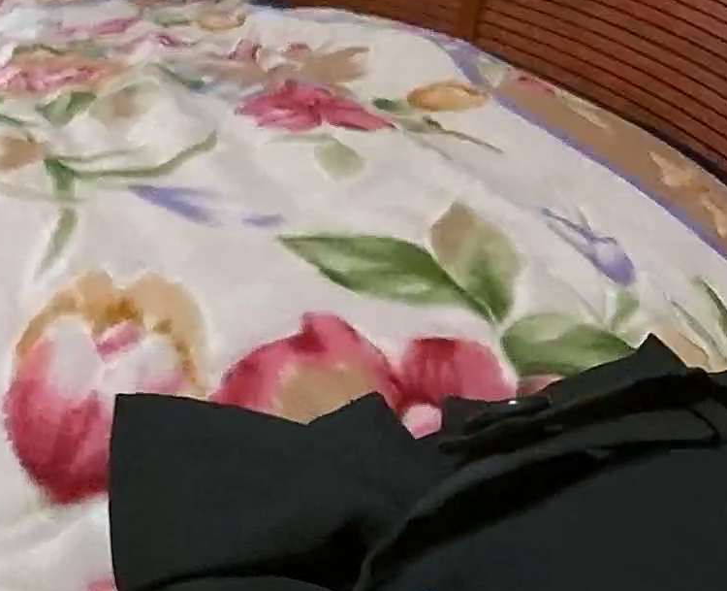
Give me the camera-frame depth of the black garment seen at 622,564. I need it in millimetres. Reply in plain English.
The black garment seen at 622,564 sits about 161 mm away.
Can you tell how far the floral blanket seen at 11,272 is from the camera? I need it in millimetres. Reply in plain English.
240 mm or so.
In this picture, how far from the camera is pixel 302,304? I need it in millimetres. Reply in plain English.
The depth is 262 mm.
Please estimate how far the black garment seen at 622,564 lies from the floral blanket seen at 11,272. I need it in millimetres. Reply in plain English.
272 mm
